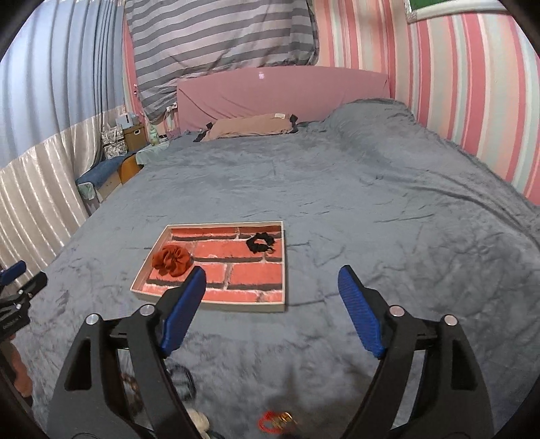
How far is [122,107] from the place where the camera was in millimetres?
1707

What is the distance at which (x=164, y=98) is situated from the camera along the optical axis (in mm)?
1634

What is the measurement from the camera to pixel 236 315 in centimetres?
35.3

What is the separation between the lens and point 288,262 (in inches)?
18.13

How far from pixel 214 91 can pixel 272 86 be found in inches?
20.32

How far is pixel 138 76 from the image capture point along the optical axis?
1445mm

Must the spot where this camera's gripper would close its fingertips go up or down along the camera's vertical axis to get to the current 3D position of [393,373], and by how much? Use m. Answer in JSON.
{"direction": "down", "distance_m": 0.016}

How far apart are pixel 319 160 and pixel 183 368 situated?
0.947 meters

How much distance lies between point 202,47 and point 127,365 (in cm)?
210.7

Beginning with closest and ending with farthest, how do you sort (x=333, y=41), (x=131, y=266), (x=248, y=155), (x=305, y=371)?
(x=305, y=371)
(x=131, y=266)
(x=248, y=155)
(x=333, y=41)

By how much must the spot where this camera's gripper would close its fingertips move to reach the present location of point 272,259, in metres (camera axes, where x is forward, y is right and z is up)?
(0.339, 0.004, -0.064)

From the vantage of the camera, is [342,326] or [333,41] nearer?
[342,326]

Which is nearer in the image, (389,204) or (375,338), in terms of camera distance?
(375,338)

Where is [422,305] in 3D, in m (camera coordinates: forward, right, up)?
(0.295, 0.293, -0.174)

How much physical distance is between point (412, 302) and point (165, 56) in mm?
2317

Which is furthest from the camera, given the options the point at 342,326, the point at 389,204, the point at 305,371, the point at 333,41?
the point at 333,41

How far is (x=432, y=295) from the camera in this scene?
0.299 m

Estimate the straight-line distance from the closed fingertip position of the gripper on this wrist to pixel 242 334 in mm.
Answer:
262

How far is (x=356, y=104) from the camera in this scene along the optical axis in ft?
4.528

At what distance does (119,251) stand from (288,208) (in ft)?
1.791

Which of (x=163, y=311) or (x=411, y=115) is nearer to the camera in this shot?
(x=163, y=311)

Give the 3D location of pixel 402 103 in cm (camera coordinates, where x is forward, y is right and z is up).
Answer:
(125.8, 106.6, 89.9)

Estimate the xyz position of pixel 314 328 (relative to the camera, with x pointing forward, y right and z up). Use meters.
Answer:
(0.323, 0.078, -0.198)

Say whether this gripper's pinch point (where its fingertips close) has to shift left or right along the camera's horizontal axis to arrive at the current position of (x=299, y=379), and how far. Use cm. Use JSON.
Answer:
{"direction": "right", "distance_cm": 4.3}

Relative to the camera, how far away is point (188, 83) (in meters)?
1.561

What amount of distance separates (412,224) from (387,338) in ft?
1.684

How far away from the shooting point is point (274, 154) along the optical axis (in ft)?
3.451
